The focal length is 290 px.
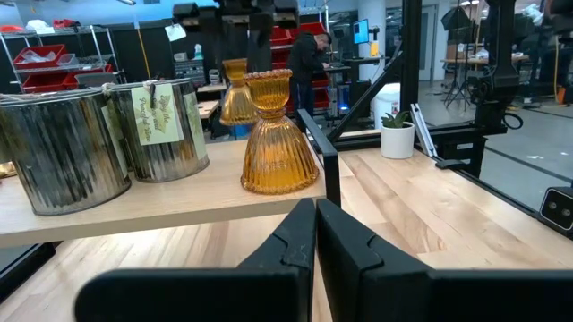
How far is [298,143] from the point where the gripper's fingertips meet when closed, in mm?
130

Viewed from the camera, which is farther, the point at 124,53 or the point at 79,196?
the point at 124,53

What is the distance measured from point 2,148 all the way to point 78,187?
0.181ft

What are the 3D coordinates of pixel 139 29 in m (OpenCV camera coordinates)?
(-1.637, -1.476, 3.140)

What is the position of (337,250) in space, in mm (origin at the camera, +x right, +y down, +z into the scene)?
(12, 22, 72)

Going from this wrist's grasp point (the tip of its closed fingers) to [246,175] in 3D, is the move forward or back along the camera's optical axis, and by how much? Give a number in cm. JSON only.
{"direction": "forward", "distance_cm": 12.8}

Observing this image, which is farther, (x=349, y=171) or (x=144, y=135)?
(x=349, y=171)

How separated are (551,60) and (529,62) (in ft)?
0.793

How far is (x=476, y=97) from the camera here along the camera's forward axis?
725 mm

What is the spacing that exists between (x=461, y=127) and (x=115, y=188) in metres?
0.828

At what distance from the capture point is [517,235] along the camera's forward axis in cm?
38.0

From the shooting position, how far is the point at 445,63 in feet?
11.967

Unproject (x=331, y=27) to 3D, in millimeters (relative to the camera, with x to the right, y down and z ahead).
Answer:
(512, -1637, 3453)

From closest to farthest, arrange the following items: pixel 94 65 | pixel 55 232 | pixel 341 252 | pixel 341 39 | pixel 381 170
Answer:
pixel 341 252
pixel 55 232
pixel 381 170
pixel 94 65
pixel 341 39

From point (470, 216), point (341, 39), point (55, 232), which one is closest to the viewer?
point (55, 232)

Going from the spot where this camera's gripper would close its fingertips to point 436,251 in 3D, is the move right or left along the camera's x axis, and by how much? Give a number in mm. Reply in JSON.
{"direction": "right", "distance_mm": 177}

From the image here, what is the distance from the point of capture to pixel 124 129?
27.1cm

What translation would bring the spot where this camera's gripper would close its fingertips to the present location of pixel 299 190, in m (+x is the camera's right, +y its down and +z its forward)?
(-0.002, 0.002, 0.114)

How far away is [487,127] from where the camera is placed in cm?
73.5

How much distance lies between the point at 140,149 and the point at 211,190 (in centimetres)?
8.5

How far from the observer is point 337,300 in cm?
7.5

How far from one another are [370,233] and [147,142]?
0.240 metres

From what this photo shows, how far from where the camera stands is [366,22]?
335.6 cm

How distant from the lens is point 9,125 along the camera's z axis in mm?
202

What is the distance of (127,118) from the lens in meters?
0.264

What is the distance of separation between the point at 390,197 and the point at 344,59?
311.4 centimetres

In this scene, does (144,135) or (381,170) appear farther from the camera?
(381,170)
